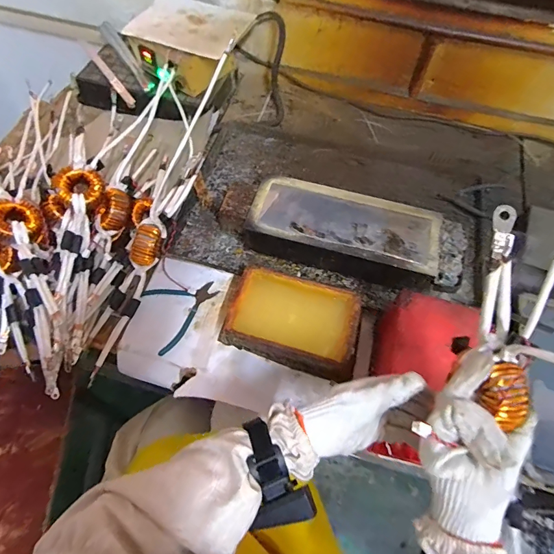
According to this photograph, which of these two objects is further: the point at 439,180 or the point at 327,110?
the point at 327,110

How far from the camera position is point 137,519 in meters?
0.327

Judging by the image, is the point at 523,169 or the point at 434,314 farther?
the point at 523,169

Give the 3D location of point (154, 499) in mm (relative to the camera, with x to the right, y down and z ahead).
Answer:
(-108, 196, 337)

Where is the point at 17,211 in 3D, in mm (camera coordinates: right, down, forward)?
(-438, -111, 647)

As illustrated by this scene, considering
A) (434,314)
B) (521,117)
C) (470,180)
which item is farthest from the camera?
(521,117)

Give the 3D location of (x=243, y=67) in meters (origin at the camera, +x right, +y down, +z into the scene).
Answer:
(-0.093, -0.581, 1.063)

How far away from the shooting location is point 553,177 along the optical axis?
0.910 metres

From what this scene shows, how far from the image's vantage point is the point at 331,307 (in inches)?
25.77

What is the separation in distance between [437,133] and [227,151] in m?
0.529

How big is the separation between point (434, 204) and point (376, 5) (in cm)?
46.8

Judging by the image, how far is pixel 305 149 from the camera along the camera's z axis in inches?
35.75

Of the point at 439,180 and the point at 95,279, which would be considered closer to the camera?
the point at 95,279

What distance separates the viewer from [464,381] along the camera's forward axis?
0.365 meters

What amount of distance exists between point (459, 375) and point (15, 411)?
2.475 ft

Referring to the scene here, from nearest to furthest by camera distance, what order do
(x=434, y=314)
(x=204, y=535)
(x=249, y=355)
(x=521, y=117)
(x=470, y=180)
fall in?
(x=204, y=535), (x=434, y=314), (x=249, y=355), (x=470, y=180), (x=521, y=117)

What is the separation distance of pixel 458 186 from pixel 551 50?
352 millimetres

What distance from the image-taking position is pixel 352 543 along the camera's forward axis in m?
1.245

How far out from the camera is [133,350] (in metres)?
0.646

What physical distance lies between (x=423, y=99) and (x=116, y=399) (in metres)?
1.112

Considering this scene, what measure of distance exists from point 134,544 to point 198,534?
2.11 inches

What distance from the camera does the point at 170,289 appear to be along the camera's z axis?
2.309 ft

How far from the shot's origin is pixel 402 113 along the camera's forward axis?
39.13 inches
